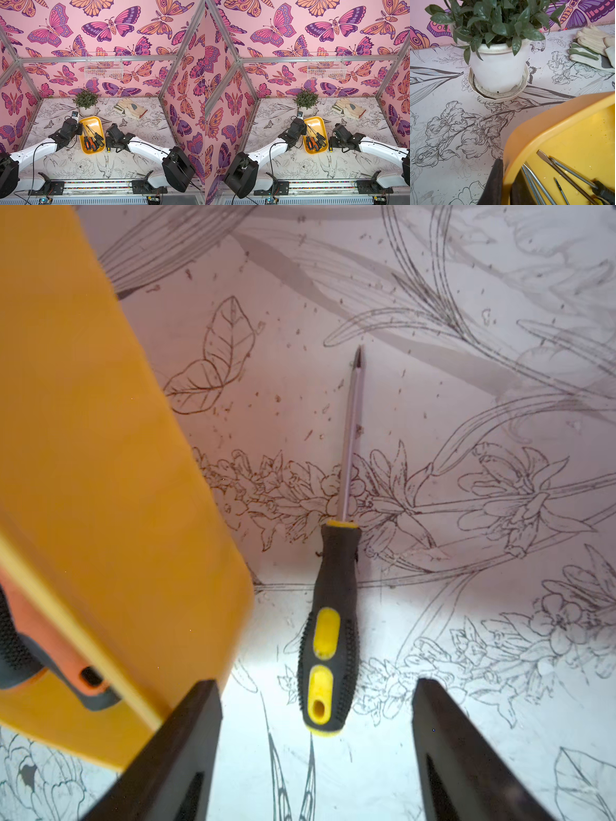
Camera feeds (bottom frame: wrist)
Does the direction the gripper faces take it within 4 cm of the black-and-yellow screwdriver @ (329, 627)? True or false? True
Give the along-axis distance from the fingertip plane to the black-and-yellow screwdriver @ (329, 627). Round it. 0.05 m
